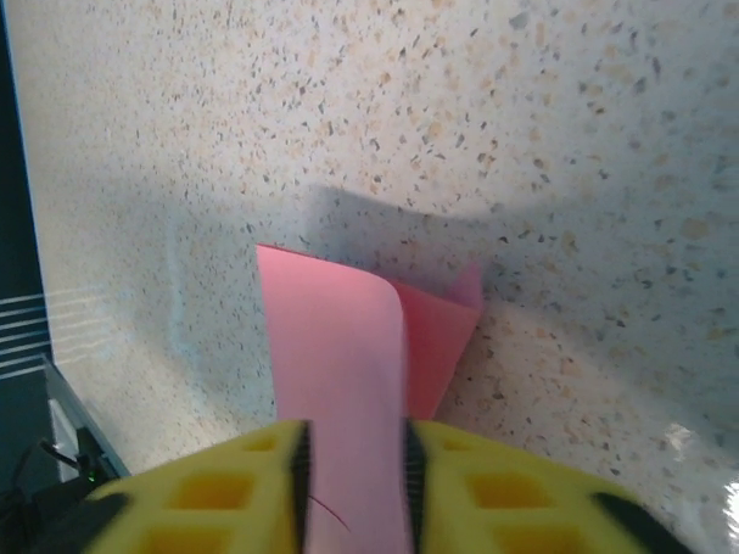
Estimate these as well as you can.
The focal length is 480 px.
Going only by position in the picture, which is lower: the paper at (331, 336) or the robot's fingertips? The robot's fingertips are lower in the picture.
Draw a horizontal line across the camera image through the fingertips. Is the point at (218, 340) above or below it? The point at (218, 340) appears above the fingertips in the camera image.
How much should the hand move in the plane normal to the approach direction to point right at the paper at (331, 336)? The gripper should go 0.8 centimetres to the left and 2.1 centimetres down.
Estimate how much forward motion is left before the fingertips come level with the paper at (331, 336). Approximately 6.8 centimetres.
